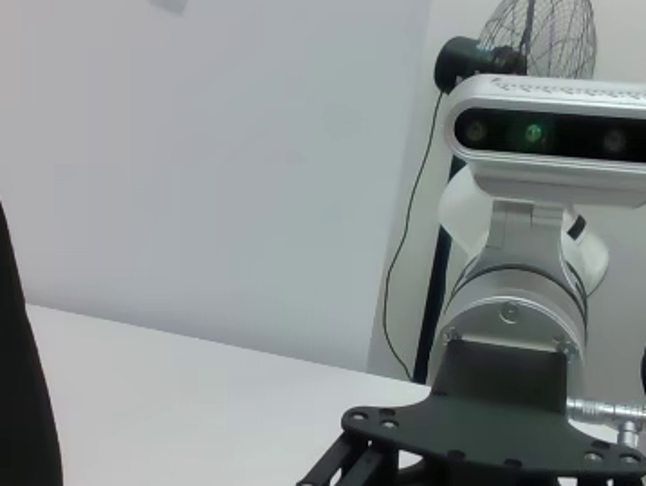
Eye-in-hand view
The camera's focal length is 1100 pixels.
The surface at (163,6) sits 910 mm from the camera.
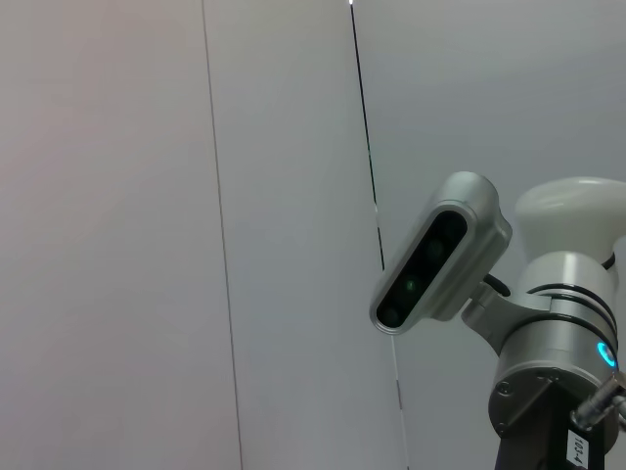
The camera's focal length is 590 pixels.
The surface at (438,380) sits 942 mm from the camera.
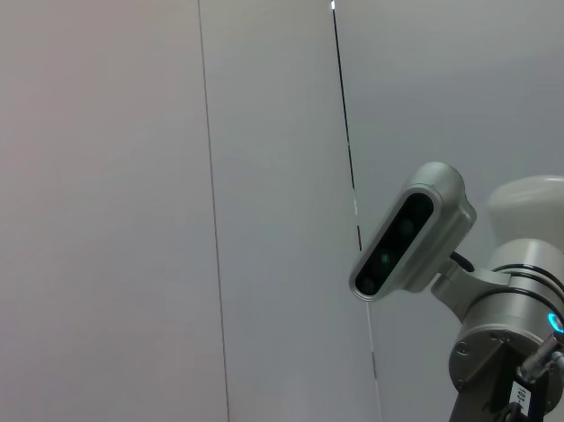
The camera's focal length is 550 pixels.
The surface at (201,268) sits 579 mm from the camera.
